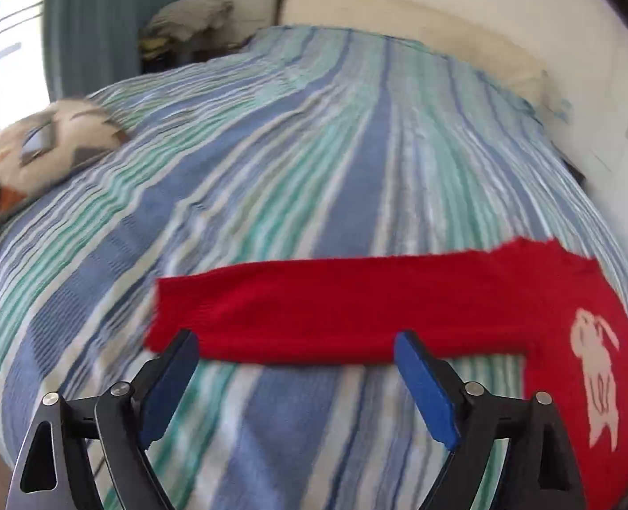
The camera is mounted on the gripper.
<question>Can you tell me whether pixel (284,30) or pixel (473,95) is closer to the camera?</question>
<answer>pixel (473,95)</answer>
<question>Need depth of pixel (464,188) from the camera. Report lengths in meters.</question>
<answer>0.383</answer>
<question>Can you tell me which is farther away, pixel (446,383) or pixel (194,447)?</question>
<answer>pixel (194,447)</answer>
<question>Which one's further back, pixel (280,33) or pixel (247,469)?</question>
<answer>pixel (280,33)</answer>
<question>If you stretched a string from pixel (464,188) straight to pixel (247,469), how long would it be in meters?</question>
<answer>0.447</answer>
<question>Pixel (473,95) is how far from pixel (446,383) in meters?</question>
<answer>1.391</answer>
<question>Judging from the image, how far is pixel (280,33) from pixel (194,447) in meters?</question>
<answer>1.802</answer>
